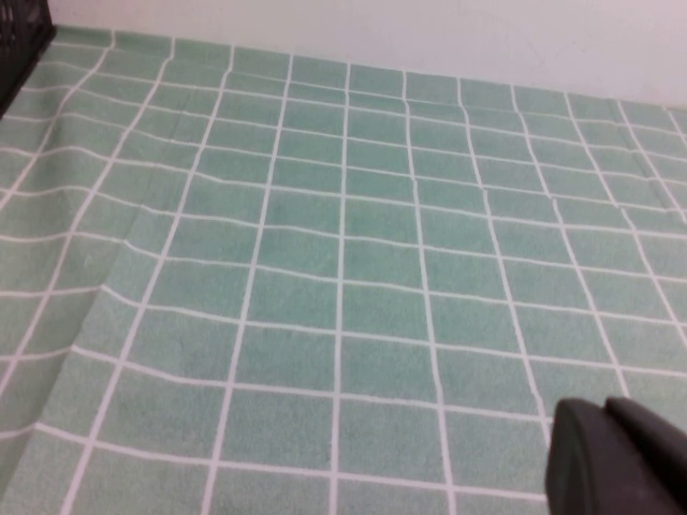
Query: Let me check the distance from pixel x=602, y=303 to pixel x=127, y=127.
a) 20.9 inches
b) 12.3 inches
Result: b
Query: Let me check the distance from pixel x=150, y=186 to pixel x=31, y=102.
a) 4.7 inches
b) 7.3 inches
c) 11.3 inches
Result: a
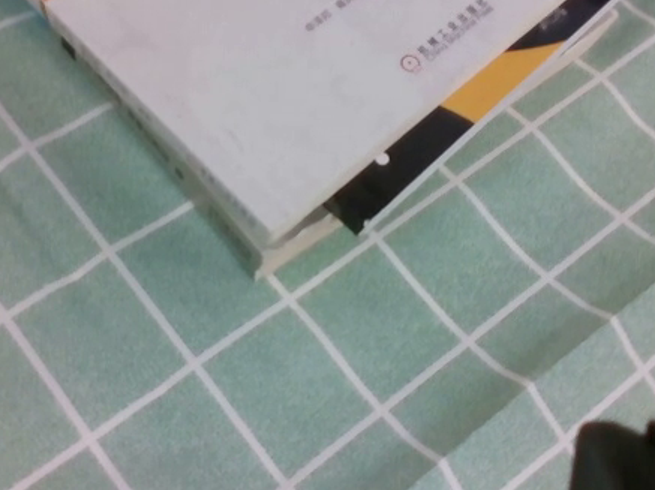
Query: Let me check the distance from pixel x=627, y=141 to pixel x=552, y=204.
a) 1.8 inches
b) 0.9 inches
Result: a
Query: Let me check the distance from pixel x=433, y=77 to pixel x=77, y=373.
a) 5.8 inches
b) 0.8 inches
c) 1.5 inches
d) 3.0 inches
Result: a
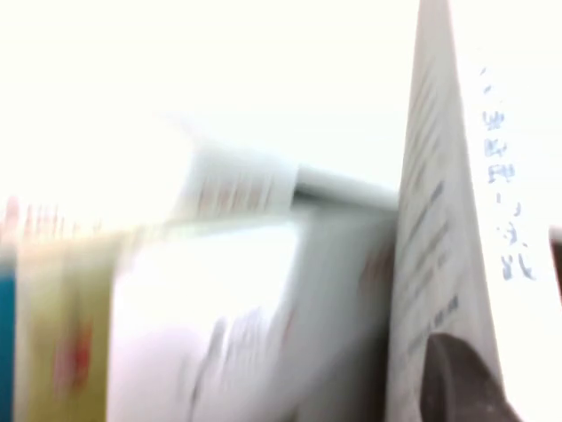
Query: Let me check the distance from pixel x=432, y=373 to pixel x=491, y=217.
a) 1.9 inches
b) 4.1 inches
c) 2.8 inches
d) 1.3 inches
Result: d
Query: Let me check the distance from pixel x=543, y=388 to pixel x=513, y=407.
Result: 0.4 inches.
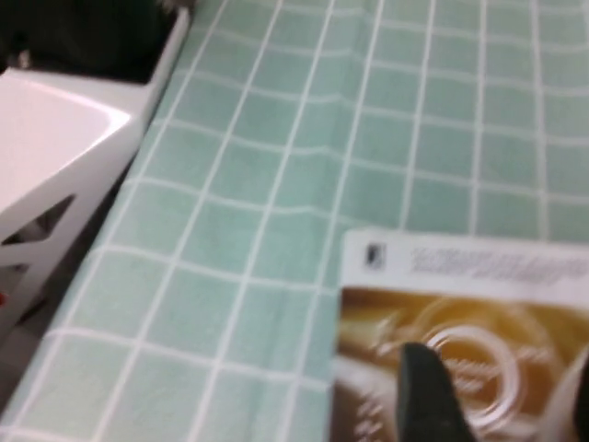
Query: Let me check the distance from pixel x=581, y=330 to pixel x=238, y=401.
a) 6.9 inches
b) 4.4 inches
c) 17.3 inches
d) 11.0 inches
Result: a
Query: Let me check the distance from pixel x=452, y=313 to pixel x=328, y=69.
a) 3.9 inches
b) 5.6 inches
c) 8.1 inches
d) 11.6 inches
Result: c
